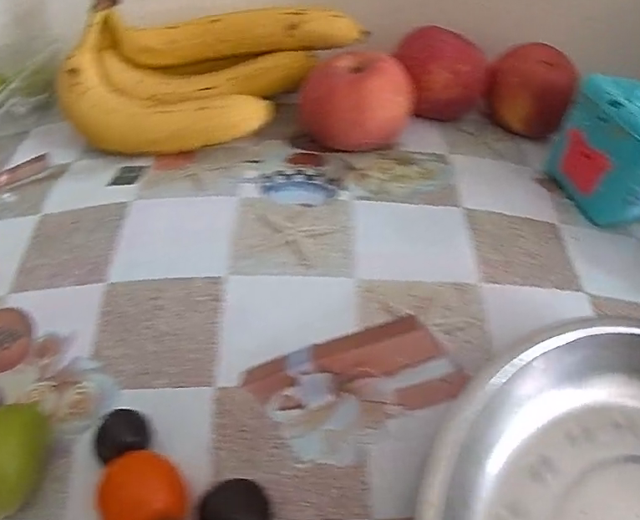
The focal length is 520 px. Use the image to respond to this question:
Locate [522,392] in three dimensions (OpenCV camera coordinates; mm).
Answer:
(88, 56, 204)

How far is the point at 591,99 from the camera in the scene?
286 millimetres

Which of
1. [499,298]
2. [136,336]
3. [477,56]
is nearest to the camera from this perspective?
[136,336]

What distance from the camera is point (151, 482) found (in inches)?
6.45

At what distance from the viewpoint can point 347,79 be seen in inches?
12.34

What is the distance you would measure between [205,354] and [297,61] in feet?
0.750

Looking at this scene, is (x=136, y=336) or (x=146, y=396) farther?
(x=136, y=336)

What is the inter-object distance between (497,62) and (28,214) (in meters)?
0.349

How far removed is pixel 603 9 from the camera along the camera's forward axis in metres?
0.385

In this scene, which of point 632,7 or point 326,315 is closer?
point 326,315

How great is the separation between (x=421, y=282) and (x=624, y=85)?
0.199 meters

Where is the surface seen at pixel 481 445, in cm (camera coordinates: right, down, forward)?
(6.5, 7.4, 18.9)

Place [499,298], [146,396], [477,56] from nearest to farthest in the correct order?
[146,396]
[499,298]
[477,56]

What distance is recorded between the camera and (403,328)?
24.6 cm

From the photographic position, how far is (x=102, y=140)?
1.082 feet

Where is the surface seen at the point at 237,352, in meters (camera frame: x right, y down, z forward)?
(-0.039, 0.041, 0.235)

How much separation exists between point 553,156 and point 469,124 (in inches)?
3.02

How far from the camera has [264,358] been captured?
9.16 inches

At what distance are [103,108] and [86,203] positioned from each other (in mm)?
71

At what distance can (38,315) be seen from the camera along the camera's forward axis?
0.251m

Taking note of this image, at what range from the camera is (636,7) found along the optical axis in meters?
0.378

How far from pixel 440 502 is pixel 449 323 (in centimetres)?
10.7

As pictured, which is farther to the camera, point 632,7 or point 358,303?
point 632,7
